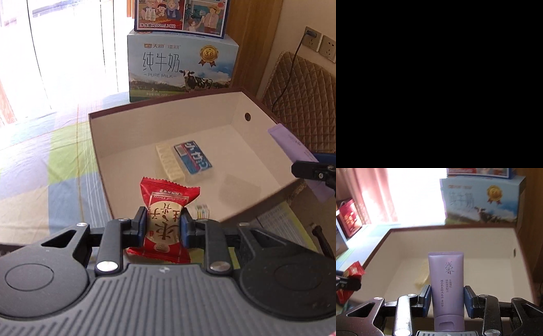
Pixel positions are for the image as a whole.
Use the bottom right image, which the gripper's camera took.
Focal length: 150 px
The lilac plastic tube seen at 448,284 and pixel 462,173 differ in depth, and the closer of them is the lilac plastic tube seen at 448,284.
Along the camera's viewing axis, pixel 403,303 is 0.086 metres out.
For pixel 462,197 versus pixel 451,279, the deeper object is pixel 462,197.
In camera coordinates, pixel 494,194 has a depth of 0.397 metres.
